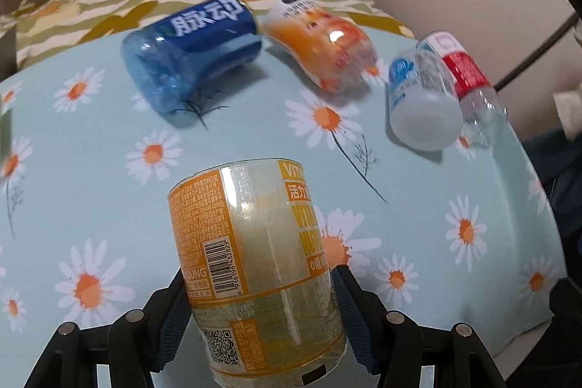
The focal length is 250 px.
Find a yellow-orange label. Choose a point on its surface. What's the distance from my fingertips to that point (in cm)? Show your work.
Where the fingertips would meet: pixel (265, 269), depth ≈ 13.1 cm
Yellow-orange label: pixel (210, 262), depth ≈ 7.3 cm
Forward = object depth - fingertip depth = 7.3 - 13.1 = -5.8 cm
Right of the fingertips ≈ -1.7 cm
Down from the fingertips ≈ -1.7 cm
Straight-line distance = √(forward² + right² + down²) = √((-5.8)² + (-1.7)² + (-1.7)²) = 6.3 cm
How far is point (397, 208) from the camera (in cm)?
16.4
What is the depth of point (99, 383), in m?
0.102
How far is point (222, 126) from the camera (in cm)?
16.9
